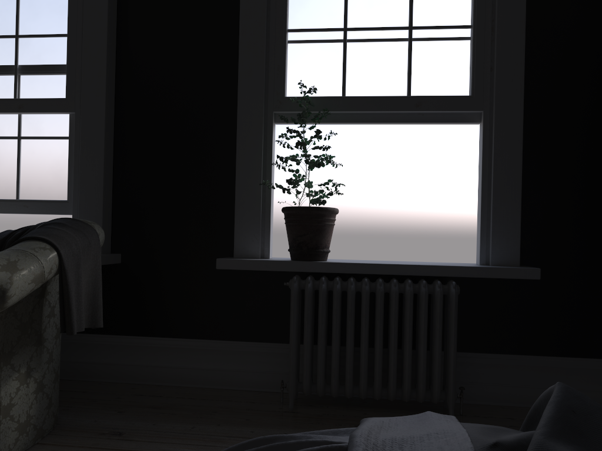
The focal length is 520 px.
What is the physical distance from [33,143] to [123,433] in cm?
223

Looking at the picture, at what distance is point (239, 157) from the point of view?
349 centimetres

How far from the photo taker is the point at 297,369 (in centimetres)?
330

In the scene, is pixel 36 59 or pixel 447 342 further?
pixel 36 59

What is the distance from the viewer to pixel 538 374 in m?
3.37

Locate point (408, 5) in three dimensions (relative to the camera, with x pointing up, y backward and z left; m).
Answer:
(1.51, -3.42, -0.71)

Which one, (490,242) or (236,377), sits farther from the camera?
(236,377)

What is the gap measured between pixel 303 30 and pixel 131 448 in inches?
108

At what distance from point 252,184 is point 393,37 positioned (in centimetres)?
134

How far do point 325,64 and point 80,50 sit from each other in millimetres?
1723

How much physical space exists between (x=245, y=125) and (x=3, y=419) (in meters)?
2.17

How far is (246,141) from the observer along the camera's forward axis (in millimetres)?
3484

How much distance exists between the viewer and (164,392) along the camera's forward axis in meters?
3.48

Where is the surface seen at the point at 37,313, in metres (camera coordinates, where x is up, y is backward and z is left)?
(-0.38, -2.54, 1.28)

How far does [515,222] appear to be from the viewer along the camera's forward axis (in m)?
3.28

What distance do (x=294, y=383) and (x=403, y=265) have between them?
986 millimetres

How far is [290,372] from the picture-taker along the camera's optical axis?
319cm

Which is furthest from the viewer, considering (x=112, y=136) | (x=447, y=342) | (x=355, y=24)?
(x=112, y=136)

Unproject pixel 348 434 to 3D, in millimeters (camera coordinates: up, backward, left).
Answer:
(-439, -1149, -106)

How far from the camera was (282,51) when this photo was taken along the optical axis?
3490 mm

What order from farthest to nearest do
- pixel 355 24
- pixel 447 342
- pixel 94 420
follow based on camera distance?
pixel 355 24 > pixel 447 342 > pixel 94 420

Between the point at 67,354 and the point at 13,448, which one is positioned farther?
the point at 67,354

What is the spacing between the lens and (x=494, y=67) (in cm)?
333
